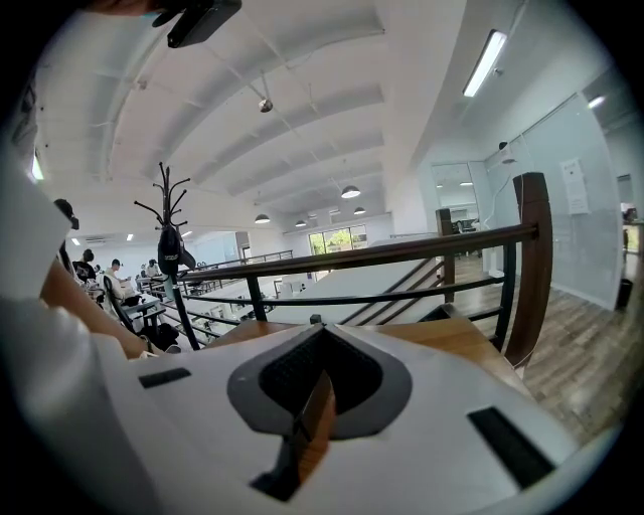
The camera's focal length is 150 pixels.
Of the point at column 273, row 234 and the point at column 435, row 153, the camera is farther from the point at column 273, row 234.
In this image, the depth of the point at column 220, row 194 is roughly 16.4 feet.
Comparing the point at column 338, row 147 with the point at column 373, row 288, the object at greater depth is the point at column 338, row 147.
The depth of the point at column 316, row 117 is 8.9 feet.
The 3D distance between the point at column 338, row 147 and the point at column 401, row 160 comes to 7.2 feet.
